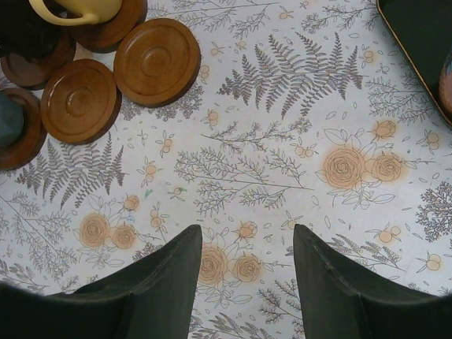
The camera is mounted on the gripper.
For the dark green tray seen at column 425, row 27 versus the dark cup seen at column 26, row 35, closer to the camera is the dark green tray.
A grasp on the brown coaster seen at column 157, row 58 requires a jaw opening of about 10.7cm.
The Euclidean distance from the brown coaster seen at column 157, row 58 to the dark cup seen at column 26, row 35 measures 15.6cm.
